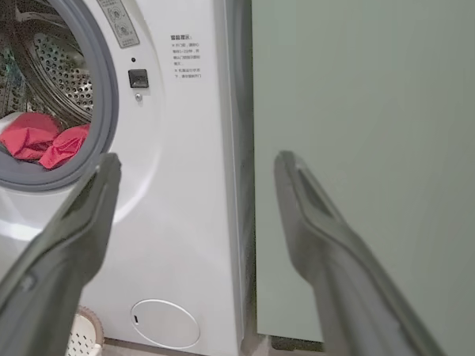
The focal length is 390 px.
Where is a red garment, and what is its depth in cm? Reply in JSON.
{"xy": [27, 136], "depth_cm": 64.7}
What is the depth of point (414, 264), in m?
0.487
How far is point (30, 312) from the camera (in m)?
0.066
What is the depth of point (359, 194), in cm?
46.2
